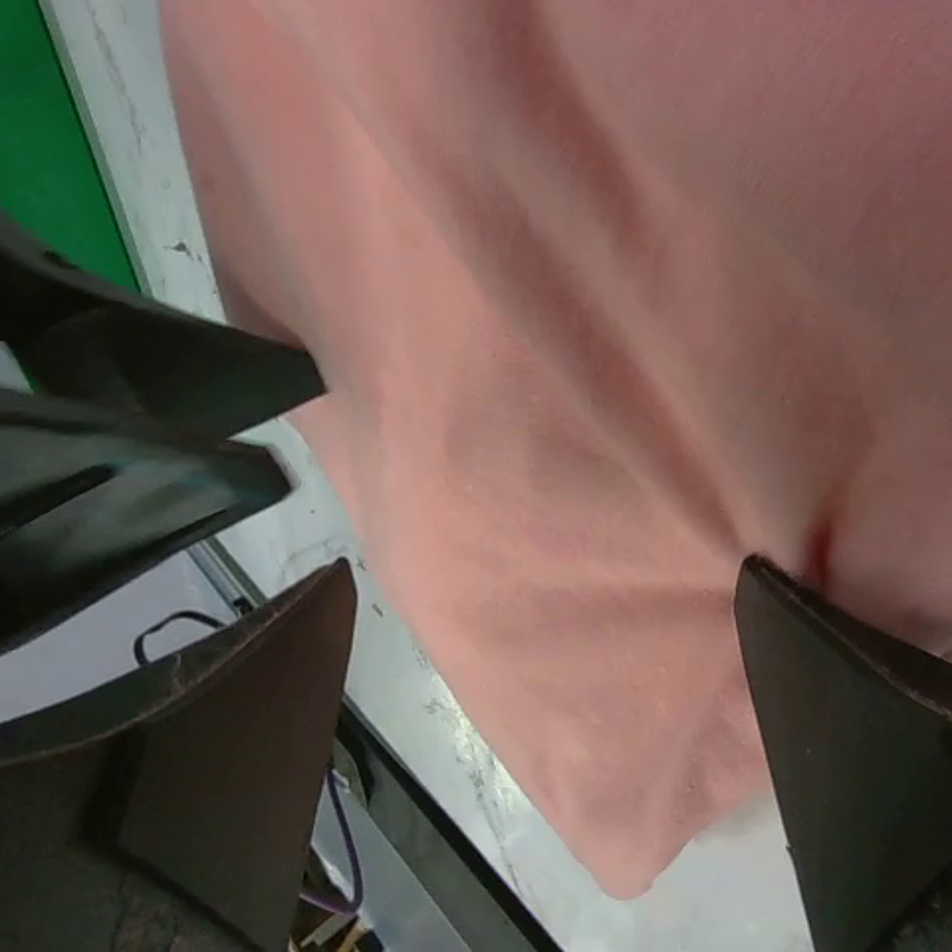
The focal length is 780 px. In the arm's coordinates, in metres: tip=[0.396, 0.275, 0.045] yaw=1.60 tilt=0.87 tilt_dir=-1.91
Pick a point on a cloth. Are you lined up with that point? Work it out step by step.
Cloth: at (667, 288)
Spot straight below the gripper: (624, 537)
Gap right in the image ≈ 0.007 m
Gap up in the image ≈ 0.055 m
Image right, in the arm's axes = (cos(yaw), sin(yaw)) = (cos(1.60), sin(1.60)) = (-0.029, 1.000)
Image up, in the arm's axes = (-sin(yaw), cos(yaw)) = (-1.000, -0.029)
Move = gap right * image right + gap up * image up = 0.007 * (-0.029, 1.000) + 0.055 * (-1.000, -0.029) = (-0.055, 0.005) m
New position = tip + move = (0.396, 0.275) + (-0.055, 0.005) = (0.341, 0.280) m
Length of the move = sqrt((-0.055)^2 + 0.005^2) = 0.055 m
Lined up (within 0.02 m)? 0.055 >= 0.02, so no
